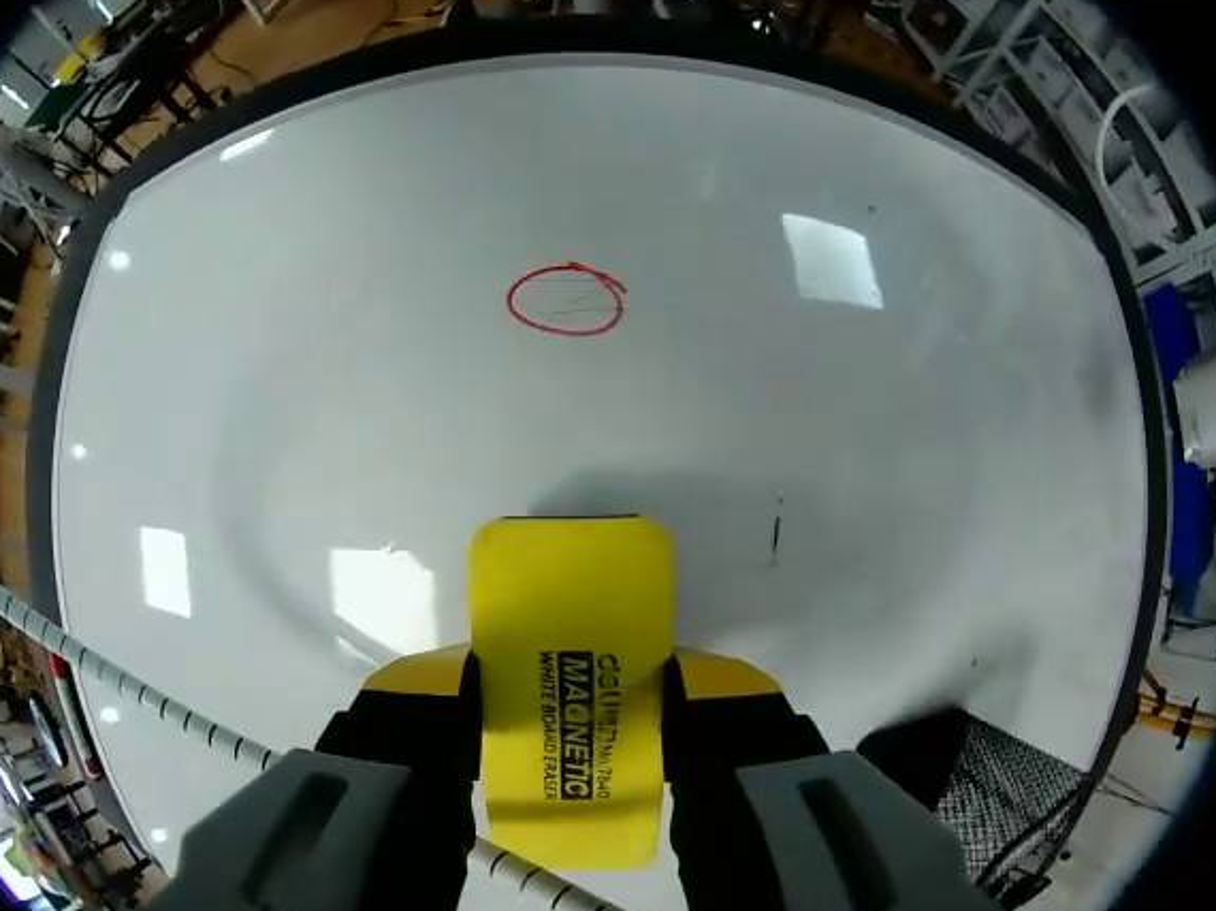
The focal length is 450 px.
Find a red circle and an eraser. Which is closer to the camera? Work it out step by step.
Red circle: pixel (566, 299), depth ≈ 15.1 cm
Eraser: pixel (566, 600), depth ≈ 9.7 cm
Comparison: 9.7 < 15.1
Closer: eraser
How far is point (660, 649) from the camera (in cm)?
9.4
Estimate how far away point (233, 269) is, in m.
0.160
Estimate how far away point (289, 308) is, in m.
0.156
